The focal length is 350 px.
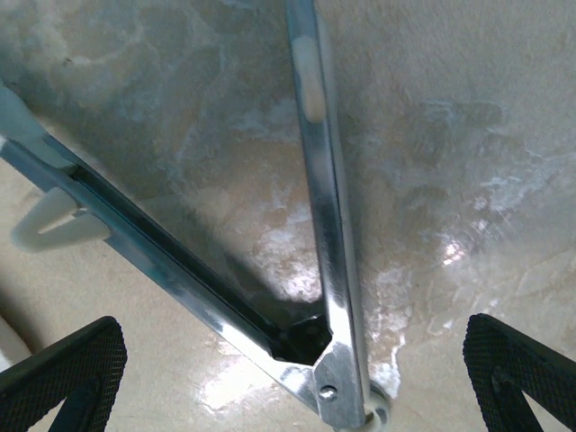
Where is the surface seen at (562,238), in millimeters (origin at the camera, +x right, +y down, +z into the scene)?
(86, 8, 109)

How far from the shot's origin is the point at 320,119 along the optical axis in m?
0.100

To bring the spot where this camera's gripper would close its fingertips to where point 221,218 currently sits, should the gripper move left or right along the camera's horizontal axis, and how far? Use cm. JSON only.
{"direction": "left", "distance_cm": 2.4}

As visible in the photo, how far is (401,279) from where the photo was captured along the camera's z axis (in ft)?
0.389

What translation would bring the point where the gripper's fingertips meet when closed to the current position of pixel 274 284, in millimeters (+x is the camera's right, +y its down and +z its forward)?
(-6, -8, 29)

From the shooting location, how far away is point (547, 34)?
96 mm

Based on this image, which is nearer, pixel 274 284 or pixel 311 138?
pixel 311 138

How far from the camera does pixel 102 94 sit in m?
0.116

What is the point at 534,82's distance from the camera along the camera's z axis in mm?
99

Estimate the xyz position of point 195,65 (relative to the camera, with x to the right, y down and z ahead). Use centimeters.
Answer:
(-2.9, -4.6, 11.0)

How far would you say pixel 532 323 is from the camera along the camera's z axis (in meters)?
0.117

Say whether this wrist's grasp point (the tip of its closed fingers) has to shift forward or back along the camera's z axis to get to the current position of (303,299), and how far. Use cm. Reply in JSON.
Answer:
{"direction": "forward", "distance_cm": 2.9}

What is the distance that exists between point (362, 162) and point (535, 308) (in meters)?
0.076

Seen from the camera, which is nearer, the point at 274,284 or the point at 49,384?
the point at 49,384

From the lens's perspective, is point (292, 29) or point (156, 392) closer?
point (292, 29)

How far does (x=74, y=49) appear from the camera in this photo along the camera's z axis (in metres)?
0.113

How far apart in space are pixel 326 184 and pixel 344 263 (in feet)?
0.079

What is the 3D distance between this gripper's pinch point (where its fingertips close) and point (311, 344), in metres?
0.027

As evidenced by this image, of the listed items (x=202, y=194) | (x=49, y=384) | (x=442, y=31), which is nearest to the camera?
(x=49, y=384)

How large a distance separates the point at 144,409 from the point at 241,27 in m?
0.151

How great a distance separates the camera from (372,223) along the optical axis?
0.378 feet

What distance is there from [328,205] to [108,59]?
85 mm

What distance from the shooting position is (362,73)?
104 mm

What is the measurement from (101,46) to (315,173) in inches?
3.16

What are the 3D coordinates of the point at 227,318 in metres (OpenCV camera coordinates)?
(-0.020, 0.033, 0.113)

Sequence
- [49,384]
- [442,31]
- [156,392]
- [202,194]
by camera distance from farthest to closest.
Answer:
[156,392]
[202,194]
[442,31]
[49,384]

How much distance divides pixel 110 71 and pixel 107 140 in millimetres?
22
